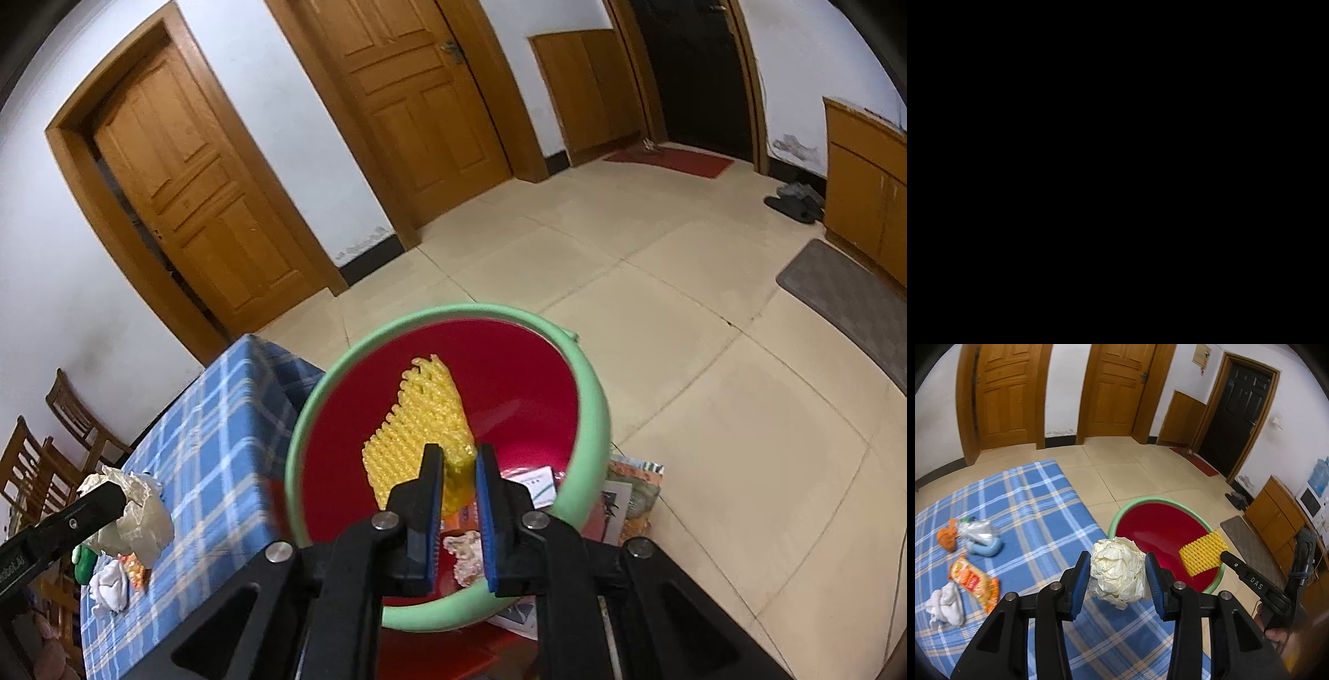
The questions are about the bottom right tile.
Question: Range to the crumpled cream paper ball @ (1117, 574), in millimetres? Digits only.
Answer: 104

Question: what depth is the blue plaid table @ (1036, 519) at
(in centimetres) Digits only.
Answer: 23.4

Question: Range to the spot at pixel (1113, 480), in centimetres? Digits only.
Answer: 130.7

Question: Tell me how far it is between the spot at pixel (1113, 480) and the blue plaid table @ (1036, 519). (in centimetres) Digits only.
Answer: 111.5

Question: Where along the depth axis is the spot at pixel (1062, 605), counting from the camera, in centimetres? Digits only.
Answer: 6.5

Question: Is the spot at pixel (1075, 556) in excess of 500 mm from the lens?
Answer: No

